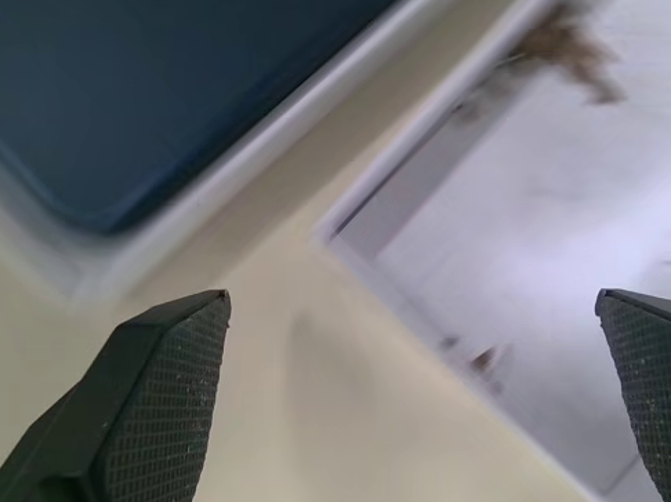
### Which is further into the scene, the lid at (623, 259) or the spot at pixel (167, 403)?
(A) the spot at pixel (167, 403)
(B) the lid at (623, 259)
B

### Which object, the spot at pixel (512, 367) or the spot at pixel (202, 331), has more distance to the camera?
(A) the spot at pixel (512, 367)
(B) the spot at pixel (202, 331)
A

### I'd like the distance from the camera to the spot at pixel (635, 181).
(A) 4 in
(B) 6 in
B

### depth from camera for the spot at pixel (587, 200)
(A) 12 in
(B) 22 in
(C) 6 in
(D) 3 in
C

